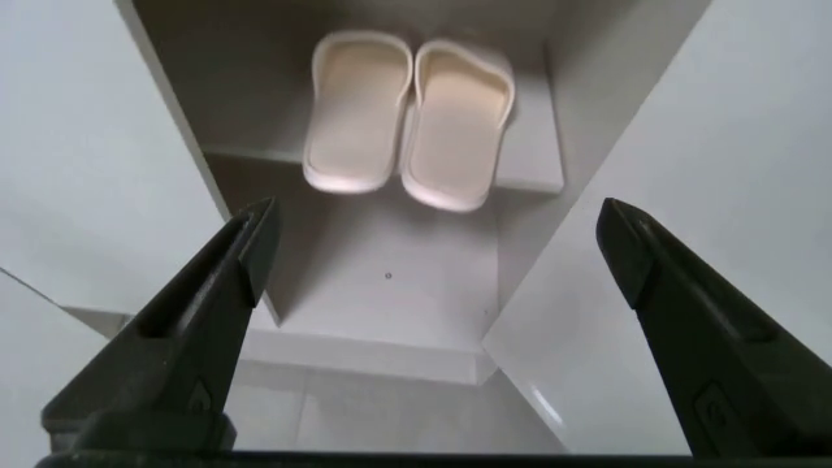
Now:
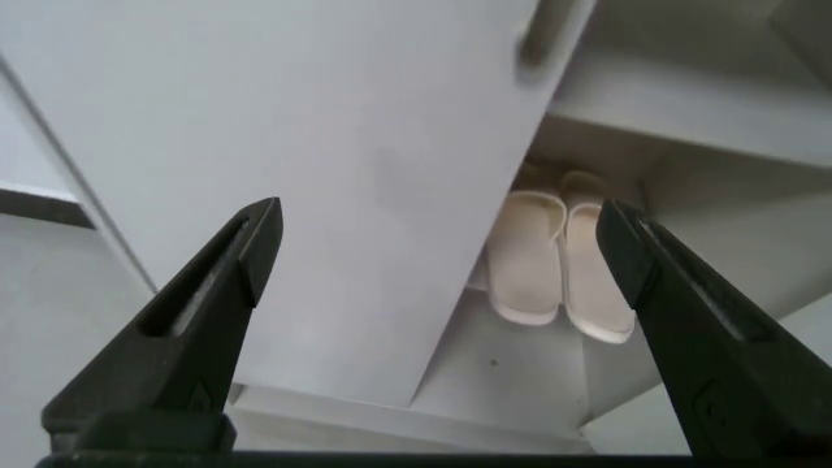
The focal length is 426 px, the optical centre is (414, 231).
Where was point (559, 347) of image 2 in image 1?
[471, 252]
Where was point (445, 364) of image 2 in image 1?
[331, 278]
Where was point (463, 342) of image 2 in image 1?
[355, 254]
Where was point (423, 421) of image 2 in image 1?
[299, 339]
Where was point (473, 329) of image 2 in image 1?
[369, 239]
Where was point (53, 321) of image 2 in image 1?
out of view
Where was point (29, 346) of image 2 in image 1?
out of view
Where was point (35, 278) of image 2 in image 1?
out of view
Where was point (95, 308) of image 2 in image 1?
out of view
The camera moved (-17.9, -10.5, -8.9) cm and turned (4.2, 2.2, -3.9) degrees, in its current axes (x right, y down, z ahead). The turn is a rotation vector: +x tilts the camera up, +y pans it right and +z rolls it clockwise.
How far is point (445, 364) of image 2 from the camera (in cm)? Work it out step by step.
In image 1: (331, 278)
Lens distortion: small
Corrected for the turn = (331, 278) rotated by (-4.2, -2.2, 3.9) degrees = (309, 304)
Parallax in x = 309 - 445 = -136 px
Pixels from centre = 309 - 414 = -105 px
Depth = (focal length * move right - pixels from centre * move ahead) / parallax = (426 * (-17.9) - (-105) * (-8.9)) / (-136) = (-7625.4 - 934.5) / (-136) = -8559.9 / (-136) = 62.9 cm
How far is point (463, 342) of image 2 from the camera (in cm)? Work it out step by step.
In image 1: (355, 254)
Lens distortion: small
Corrected for the turn = (355, 254) rotated by (-4.2, -2.2, 3.9) degrees = (335, 281)
Parallax in x = 335 - 463 = -128 px
Pixels from centre = 335 - 414 = -79 px
Depth = (focal length * move right - pixels from centre * move ahead) / parallax = (426 * (-17.9) - (-79) * (-8.9)) / (-128) = (-7625.4 - 703.1) / (-128) = -8328.5 / (-128) = 65.1 cm
